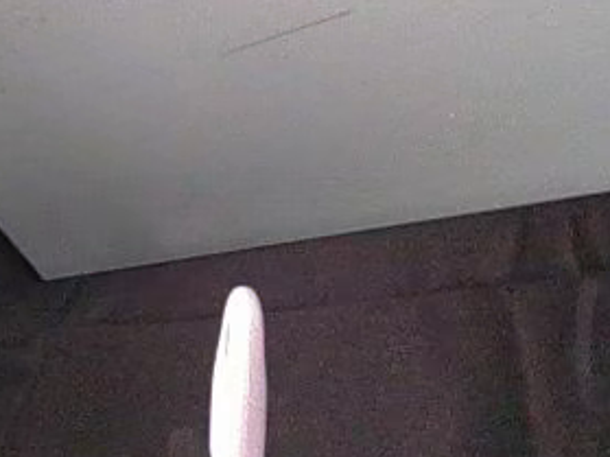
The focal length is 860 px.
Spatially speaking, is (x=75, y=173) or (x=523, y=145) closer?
(x=523, y=145)

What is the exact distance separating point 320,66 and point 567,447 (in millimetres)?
481

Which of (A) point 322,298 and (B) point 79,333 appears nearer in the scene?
(A) point 322,298

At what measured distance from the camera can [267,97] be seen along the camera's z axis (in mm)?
781

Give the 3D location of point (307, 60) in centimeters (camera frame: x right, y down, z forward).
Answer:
(0.1, -14.5, 74.0)

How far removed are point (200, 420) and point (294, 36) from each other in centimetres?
41.3

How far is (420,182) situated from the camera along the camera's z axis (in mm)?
826

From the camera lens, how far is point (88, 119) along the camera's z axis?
33.30 inches

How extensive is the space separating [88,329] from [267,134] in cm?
38.1

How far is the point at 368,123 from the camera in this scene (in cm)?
78.2

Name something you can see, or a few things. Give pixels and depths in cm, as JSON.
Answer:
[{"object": "spoon", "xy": [239, 405], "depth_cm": 15.7}]

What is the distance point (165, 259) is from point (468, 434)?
2.275ft

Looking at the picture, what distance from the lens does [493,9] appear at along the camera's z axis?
672 mm

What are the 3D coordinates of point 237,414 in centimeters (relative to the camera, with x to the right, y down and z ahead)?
(-1.2, 3.3, 15.6)

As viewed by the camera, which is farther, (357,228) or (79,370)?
(357,228)

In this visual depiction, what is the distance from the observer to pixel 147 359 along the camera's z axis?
1.425 feet

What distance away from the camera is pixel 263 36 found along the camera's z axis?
72.8 cm

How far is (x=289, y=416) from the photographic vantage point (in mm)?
376
